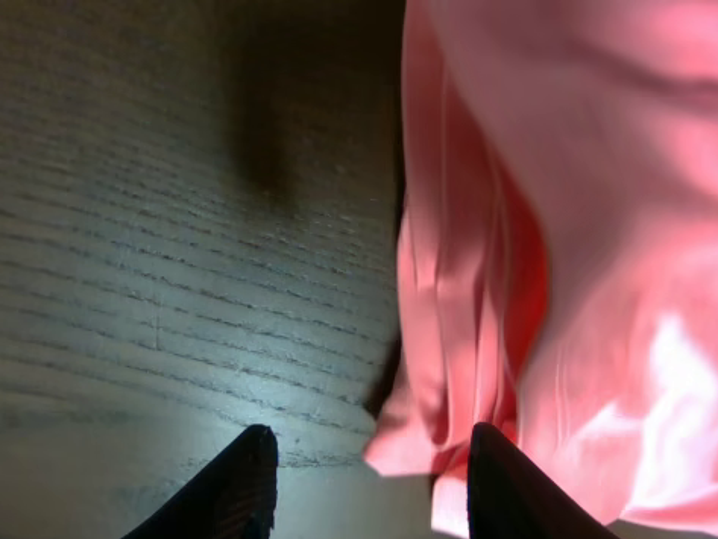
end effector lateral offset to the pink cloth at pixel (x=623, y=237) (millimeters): 77 to the right
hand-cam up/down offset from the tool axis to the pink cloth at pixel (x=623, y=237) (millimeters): 19 up
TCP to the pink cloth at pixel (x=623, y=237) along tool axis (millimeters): 64
